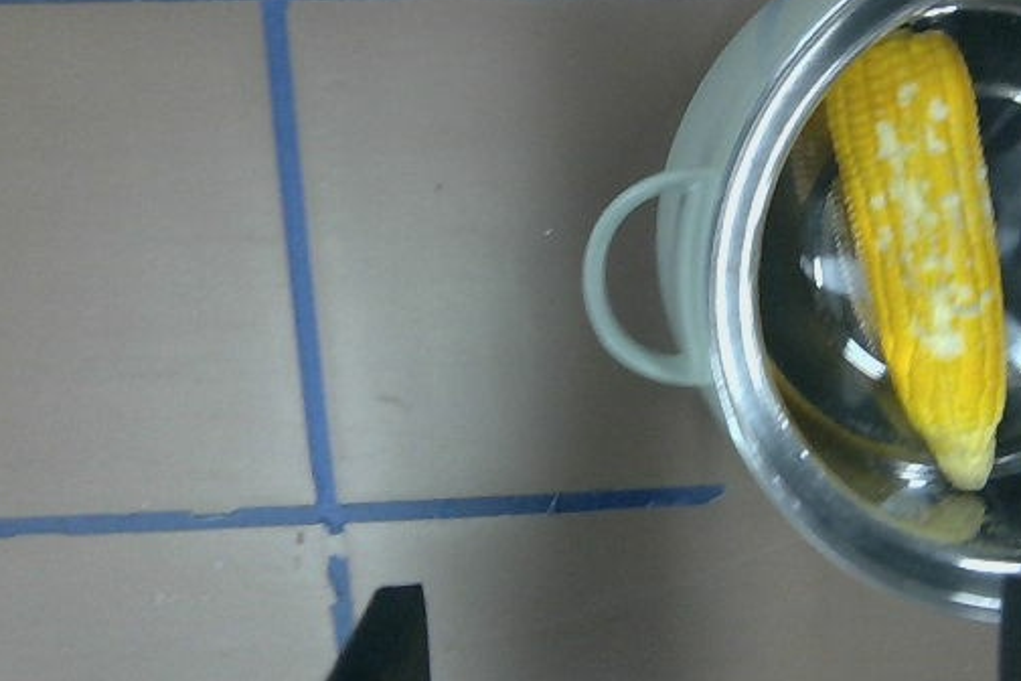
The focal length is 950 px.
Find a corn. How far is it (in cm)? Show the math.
Position in the image: (900, 108)
Opposite edges: (865, 274), (994, 248)
Apparent size = sqrt((994 - 865)**2 + (274 - 248)**2) = 132 px
Real size ~ 4.8 cm
Distance = focal length * real size / apparent size = 950 * 4.8 / 132 = 34.5 cm
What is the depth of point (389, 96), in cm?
42.1
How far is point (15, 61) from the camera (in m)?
0.407
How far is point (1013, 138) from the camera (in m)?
0.407
